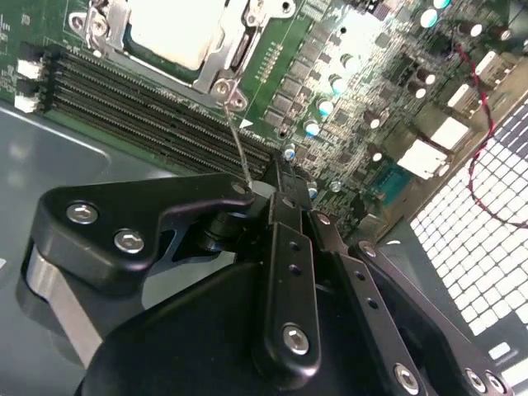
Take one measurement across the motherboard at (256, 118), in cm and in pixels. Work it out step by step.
Real span ≈ 24.3 cm
Endpoints: (49, 118), (471, 118)
Span in pixels = 471 - 49 = 422 px
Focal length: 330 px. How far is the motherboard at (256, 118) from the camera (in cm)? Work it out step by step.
Distance from the camera = focal length · real span / span in pixels = 330 · 24.3 / 422 = 19.0 cm
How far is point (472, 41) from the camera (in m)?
0.17
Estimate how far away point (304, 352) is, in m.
0.06
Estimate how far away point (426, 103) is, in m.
0.19
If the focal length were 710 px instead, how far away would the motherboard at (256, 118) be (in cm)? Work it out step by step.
Distance from the camera = focal length · real span / span in pixels = 710 · 24.3 / 422 = 40.9 cm
